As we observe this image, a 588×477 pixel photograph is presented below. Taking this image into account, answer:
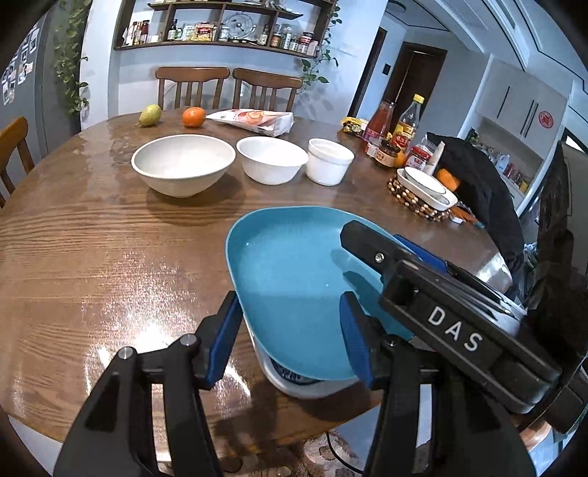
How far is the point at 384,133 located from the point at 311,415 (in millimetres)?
702

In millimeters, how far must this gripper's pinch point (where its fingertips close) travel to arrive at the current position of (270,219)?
56

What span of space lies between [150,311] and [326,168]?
0.32m

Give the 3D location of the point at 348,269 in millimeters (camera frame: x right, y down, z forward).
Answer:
(36, 20, 150)

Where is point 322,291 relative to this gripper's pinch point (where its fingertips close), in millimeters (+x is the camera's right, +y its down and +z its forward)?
(17, -3, 5)

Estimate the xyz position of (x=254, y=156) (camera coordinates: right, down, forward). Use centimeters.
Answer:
(-6.9, -14.1, 36.1)

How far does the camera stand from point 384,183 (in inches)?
18.93

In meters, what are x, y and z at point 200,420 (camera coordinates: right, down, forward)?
(-0.025, 0.047, 0.040)

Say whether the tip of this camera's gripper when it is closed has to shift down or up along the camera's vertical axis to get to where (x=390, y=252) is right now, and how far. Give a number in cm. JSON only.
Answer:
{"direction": "up", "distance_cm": 2.9}

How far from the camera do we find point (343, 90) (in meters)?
1.39

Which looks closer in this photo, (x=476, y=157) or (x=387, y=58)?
(x=476, y=157)

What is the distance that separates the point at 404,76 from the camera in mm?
2585

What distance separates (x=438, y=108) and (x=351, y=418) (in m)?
3.18

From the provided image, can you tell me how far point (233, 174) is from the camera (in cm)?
34.0

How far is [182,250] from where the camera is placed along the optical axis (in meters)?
0.21

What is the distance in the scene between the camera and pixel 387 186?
466mm

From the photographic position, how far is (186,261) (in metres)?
0.20

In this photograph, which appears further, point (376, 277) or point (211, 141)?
point (211, 141)

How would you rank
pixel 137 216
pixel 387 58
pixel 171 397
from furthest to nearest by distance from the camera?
1. pixel 387 58
2. pixel 137 216
3. pixel 171 397

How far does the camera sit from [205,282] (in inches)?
7.59

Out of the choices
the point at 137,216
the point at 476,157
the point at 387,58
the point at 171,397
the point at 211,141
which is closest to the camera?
the point at 171,397

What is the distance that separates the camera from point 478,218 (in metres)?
0.53

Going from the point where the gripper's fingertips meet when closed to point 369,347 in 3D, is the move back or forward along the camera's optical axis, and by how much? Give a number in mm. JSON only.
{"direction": "back", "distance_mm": 60}

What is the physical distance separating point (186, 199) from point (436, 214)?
18.02 inches

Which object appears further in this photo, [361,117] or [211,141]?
[361,117]

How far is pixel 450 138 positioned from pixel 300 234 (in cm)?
102.2

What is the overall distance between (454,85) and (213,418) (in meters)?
3.25
